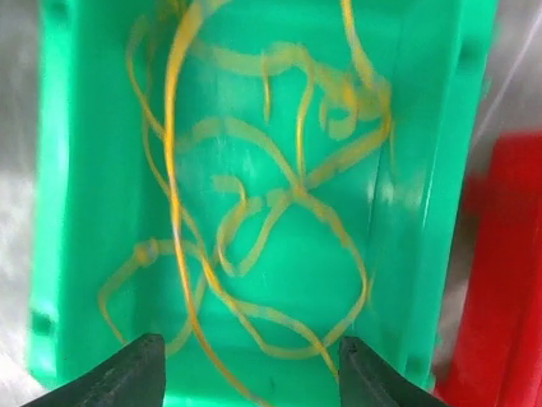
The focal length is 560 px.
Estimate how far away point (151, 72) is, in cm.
20.6
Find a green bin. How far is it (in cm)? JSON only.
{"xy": [64, 227], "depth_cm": 15.9}
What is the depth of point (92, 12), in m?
0.155
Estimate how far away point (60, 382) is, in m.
0.171
